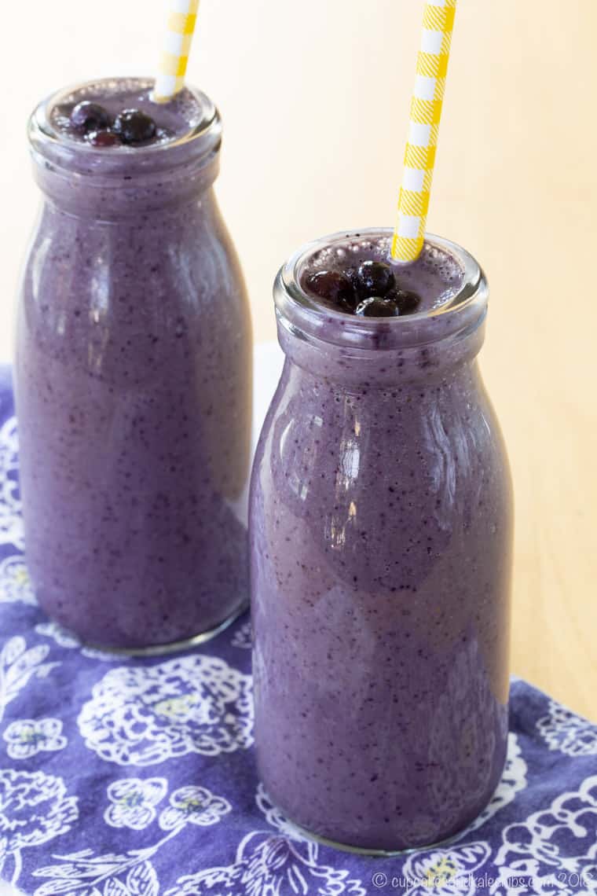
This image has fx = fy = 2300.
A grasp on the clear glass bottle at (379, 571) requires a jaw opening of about 59 mm.
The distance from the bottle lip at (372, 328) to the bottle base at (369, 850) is 139 mm.
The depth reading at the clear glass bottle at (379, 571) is 524 mm.
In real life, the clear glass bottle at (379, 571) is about 142 mm long.
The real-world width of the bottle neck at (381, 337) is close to 46 mm.
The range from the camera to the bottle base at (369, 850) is 566 mm.
